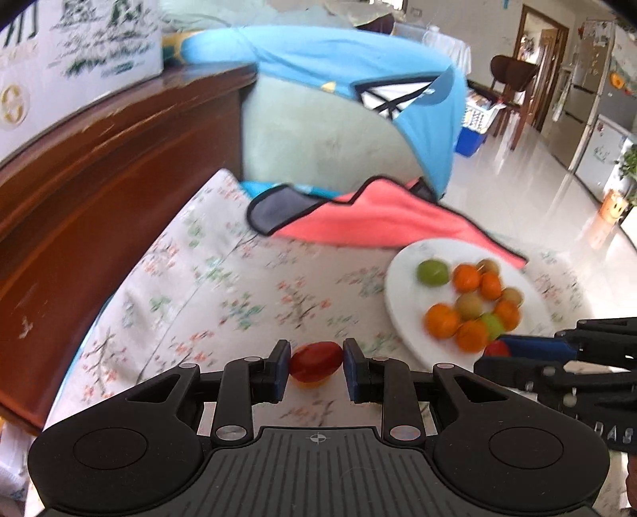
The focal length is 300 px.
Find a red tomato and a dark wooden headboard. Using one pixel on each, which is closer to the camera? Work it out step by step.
Red tomato: pixel (328, 356), depth ≈ 14.0 cm
Dark wooden headboard: pixel (89, 194), depth ≈ 17.0 cm
Comparison: 14.0 < 17.0
Closer: red tomato
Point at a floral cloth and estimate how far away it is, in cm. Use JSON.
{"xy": [213, 295], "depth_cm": 27.0}
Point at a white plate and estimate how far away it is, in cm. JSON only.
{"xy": [408, 298], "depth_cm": 27.5}
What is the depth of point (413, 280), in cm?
29.5
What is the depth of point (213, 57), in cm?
33.1
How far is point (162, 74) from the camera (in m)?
0.267
